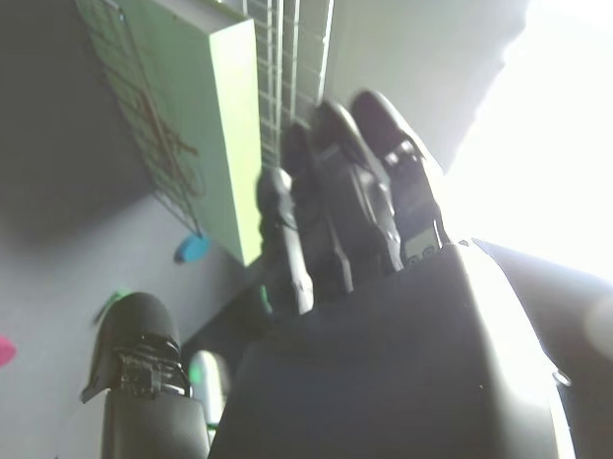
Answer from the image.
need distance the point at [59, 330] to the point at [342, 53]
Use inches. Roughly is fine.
The point at [59, 330] and the point at [342, 53] sit about 19 inches from each other.

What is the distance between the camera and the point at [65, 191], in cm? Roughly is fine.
The z-distance from the camera to the point at [65, 191] is 30 centimetres.

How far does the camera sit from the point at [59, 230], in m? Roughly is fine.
The depth of the point at [59, 230] is 0.32 metres.

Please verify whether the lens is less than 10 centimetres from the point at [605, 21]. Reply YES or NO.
NO

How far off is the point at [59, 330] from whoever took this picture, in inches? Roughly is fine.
The distance between the lens and the point at [59, 330] is 16 inches.

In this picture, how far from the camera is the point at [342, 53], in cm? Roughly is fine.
In camera coordinates, the point at [342, 53] has a depth of 37 centimetres.

